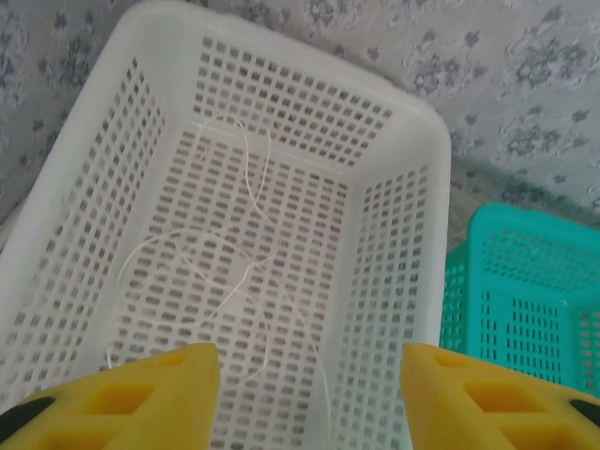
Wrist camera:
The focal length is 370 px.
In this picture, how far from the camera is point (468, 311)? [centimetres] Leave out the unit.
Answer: 29.0
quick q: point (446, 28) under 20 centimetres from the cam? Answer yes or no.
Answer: No.
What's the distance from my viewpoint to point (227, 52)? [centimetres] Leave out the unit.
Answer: 28.5
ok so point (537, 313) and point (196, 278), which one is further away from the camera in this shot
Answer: point (537, 313)
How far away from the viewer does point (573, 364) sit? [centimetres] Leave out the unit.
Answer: 41.3
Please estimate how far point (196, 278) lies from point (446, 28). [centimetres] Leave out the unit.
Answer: 29.0
